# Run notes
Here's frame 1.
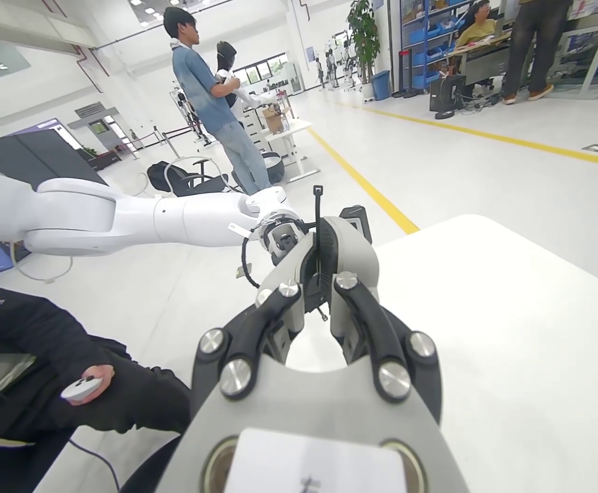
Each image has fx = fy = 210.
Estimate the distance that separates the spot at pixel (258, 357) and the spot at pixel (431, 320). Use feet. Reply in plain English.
The Euclidean distance from the spot at pixel (258, 357) to the spot at pixel (431, 320) measures 1.4ft.
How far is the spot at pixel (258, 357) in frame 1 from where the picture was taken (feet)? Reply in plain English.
The photo places the spot at pixel (258, 357) in frame 1 at a depth of 0.2ft.
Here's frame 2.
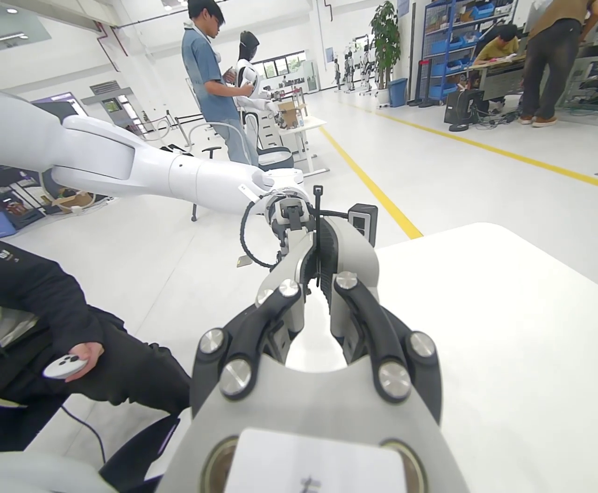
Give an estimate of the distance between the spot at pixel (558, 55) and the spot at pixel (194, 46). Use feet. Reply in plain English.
The segment joining the spot at pixel (558, 55) and the spot at pixel (194, 46) has a length of 11.5ft.
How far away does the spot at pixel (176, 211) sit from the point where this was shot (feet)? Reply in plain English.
The spot at pixel (176, 211) appears at a camera distance of 8.7ft.
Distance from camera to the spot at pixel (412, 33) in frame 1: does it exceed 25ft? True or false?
False.
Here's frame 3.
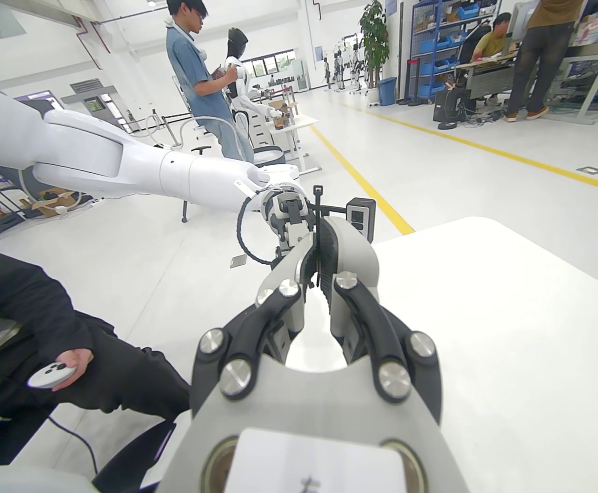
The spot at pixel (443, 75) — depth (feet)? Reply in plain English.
The spot at pixel (443, 75) is at a depth of 12.8ft.
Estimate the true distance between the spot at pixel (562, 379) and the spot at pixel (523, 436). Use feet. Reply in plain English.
The straight-line distance between the spot at pixel (562, 379) and the spot at pixel (523, 436) is 0.3ft.
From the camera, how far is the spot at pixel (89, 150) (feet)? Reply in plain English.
Along the camera's viewing axis, the spot at pixel (89, 150) is 1.0ft out.
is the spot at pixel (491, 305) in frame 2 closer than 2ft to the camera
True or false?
True.
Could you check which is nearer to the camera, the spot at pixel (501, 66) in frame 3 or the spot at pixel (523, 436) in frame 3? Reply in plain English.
Of the spot at pixel (501, 66) in frame 3 and the spot at pixel (523, 436) in frame 3, nearest the camera position is the spot at pixel (523, 436) in frame 3.
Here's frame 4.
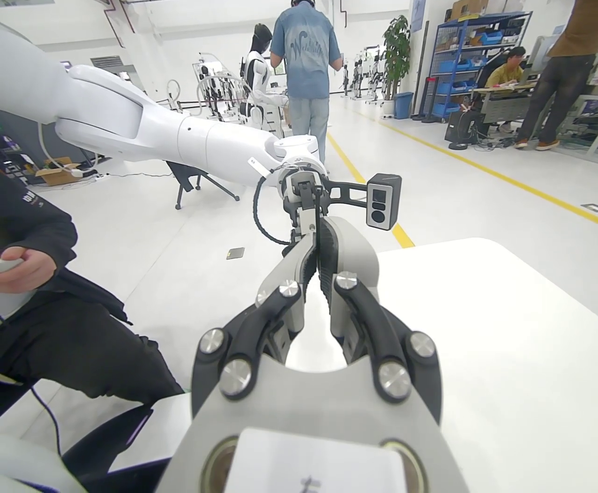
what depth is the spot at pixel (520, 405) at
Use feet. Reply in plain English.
As far as I can tell, the spot at pixel (520, 405) is 1.0ft from the camera.
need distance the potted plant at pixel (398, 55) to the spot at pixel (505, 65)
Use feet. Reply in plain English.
The actual distance between the potted plant at pixel (398, 55) and the spot at pixel (505, 65) is close to 7.0ft.
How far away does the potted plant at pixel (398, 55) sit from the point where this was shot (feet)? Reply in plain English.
The range from the camera to the potted plant at pixel (398, 55) is 13.8ft.
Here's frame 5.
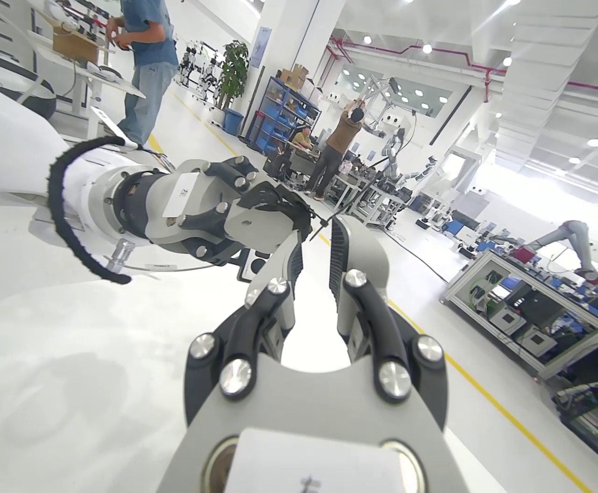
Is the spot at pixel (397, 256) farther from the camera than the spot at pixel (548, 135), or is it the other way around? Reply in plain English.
Of the spot at pixel (397, 256) and the spot at pixel (548, 135), the one farther from the camera is the spot at pixel (548, 135).
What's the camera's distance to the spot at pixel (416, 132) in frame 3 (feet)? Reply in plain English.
The depth of the spot at pixel (416, 132) in frame 3 is 10.4ft.
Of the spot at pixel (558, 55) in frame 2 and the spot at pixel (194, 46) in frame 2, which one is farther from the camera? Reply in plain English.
Between the spot at pixel (194, 46) in frame 2 and the spot at pixel (558, 55) in frame 2, the greater distance from the camera belongs to the spot at pixel (558, 55) in frame 2.
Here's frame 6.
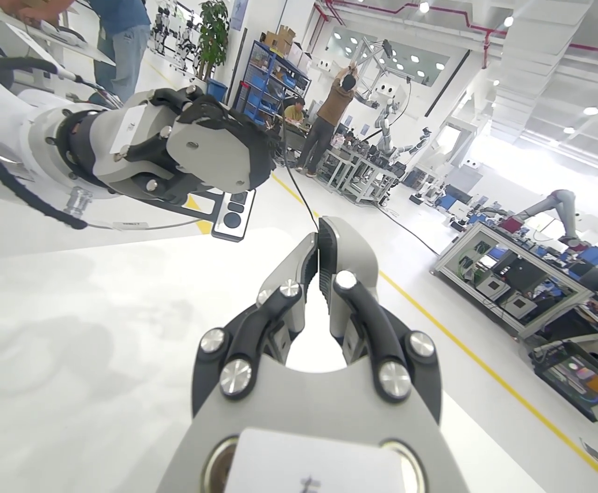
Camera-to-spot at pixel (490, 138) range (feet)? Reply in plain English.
In camera coordinates, the spot at pixel (490, 138) has a depth of 17.3ft.
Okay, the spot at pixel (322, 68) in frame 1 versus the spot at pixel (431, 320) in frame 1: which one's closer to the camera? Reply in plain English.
For the spot at pixel (322, 68) in frame 1 versus the spot at pixel (431, 320) in frame 1, closer to the camera is the spot at pixel (431, 320) in frame 1.
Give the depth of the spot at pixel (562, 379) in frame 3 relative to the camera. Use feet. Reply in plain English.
The camera is separated from the spot at pixel (562, 379) in frame 3 by 0.9ft.
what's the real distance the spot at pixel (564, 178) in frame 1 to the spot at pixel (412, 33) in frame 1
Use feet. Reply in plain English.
The vector from the spot at pixel (564, 178) in frame 1 to the spot at pixel (412, 33) in frame 1 has a length of 13.0ft.
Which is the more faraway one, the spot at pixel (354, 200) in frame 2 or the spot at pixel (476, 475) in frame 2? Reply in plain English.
Comparing the spot at pixel (476, 475) in frame 2 and the spot at pixel (354, 200) in frame 2, the more distant object is the spot at pixel (354, 200) in frame 2.
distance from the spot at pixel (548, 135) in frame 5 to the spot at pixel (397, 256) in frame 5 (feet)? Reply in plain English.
Measured in 3D, the distance from the spot at pixel (548, 135) in frame 5 to the spot at pixel (397, 256) in frame 5 is 13.3ft.
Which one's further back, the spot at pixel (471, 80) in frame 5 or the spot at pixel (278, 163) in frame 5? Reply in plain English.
From the camera's viewpoint, the farther of the spot at pixel (471, 80) in frame 5 and the spot at pixel (278, 163) in frame 5 is the spot at pixel (471, 80) in frame 5.
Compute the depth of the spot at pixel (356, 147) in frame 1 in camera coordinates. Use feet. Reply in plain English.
Looking through the camera, the spot at pixel (356, 147) in frame 1 is about 10.0ft away.
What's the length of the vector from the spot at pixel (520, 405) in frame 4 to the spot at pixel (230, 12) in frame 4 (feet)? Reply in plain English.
Going straight from the spot at pixel (520, 405) in frame 4 to the spot at pixel (230, 12) in frame 4 covers 24.8ft.
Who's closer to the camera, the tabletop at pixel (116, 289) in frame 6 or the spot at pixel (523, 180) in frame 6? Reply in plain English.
The nearer to the camera, of the tabletop at pixel (116, 289) in frame 6 and the spot at pixel (523, 180) in frame 6, is the tabletop at pixel (116, 289) in frame 6.
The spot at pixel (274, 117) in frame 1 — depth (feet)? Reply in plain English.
The estimated depth of the spot at pixel (274, 117) in frame 1 from the camera is 8.2ft.
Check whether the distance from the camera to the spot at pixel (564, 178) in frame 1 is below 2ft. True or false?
False.
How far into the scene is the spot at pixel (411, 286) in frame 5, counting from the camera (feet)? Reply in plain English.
The range from the camera to the spot at pixel (411, 286) in frame 5 is 9.3ft.
